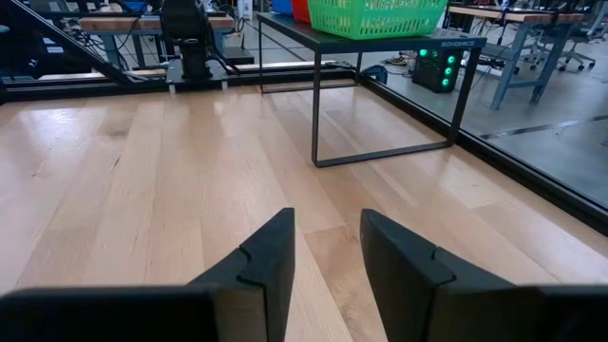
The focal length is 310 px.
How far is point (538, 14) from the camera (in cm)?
252.4
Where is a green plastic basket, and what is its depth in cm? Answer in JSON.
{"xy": [357, 19], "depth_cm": 32.2}
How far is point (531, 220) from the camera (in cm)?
32.5
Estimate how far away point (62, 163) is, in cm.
39.4
